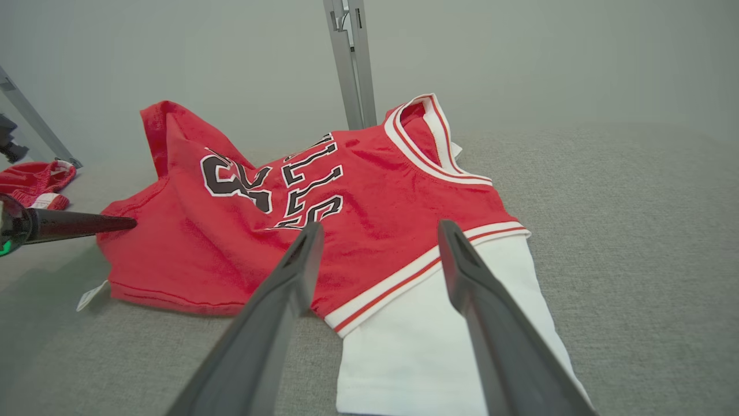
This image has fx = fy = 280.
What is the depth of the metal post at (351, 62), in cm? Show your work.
Actual span ≈ 7.7 cm
Opposite edges: (336, 65), (369, 60)
Span in the image = √((369 - 336)² + (65 - 60)²) = 33 px
Depth = focal length · actual span / span in the image = 280 · 7.7 / 33 = 65.3 cm
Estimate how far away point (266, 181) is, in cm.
28.8
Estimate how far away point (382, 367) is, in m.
0.17
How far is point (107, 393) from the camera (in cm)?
17.9
